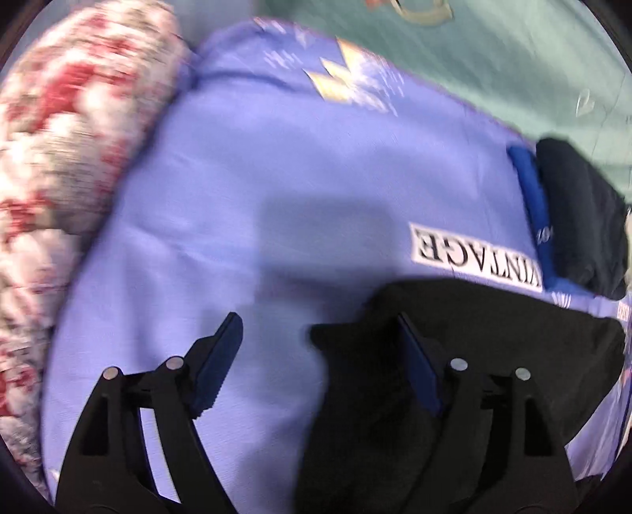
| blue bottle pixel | not in the image |
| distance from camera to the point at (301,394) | 13.3 cm |
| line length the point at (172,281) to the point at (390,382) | 16.0 cm |
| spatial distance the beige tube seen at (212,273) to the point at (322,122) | beige tube not visible |
